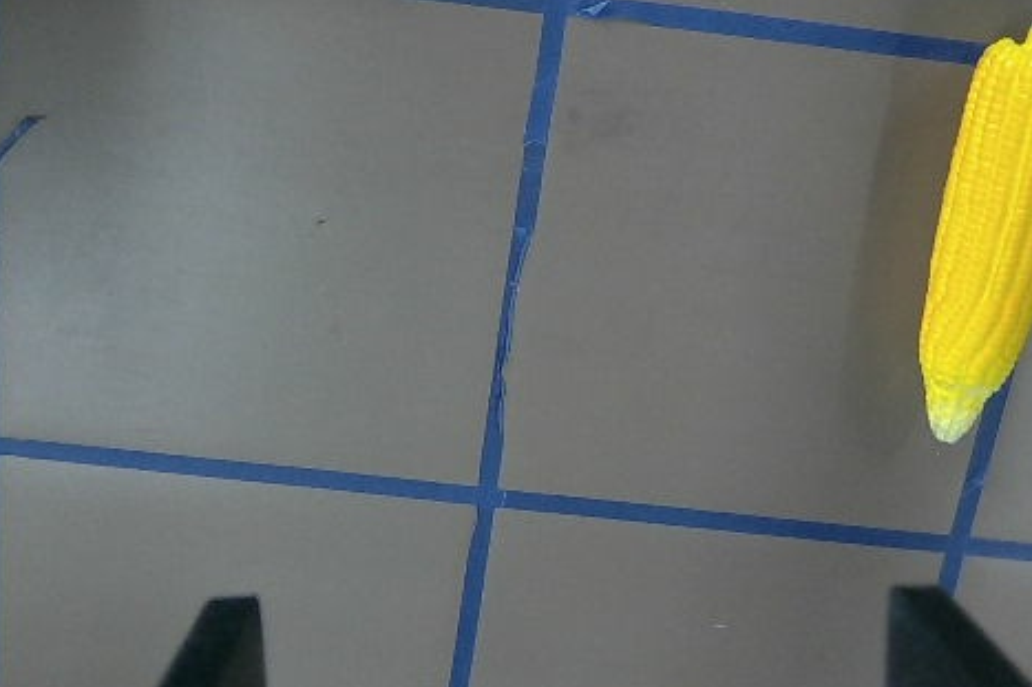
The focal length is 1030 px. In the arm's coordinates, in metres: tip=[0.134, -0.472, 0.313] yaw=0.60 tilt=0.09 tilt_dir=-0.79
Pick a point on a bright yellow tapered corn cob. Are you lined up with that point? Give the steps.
Bright yellow tapered corn cob: at (1013, 246)
Where the gripper would land: (512, 241)
Error right in the image ≈ 0.208 m
Error up in the image ≈ 0.001 m
Image right, in the arm's axes = (cos(yaw), sin(yaw)) = (cos(0.60), sin(0.60)) = (0.825, 0.565)
Image up, in the arm's axes = (-sin(yaw), cos(yaw)) = (-0.565, 0.825)
Move = error right × image right + error up × image up = 0.208 × (0.825, 0.565) + 0.001 × (-0.565, 0.825) = (0.171, 0.118) m
New position = tip + move = (0.134, -0.472) + (0.171, 0.118) = (0.305, -0.354) m
Length of the move = √(0.171² + 0.118²) = 0.208 m
Lined up (within 0.02 m)? 0.208 ≥ 0.02, so no
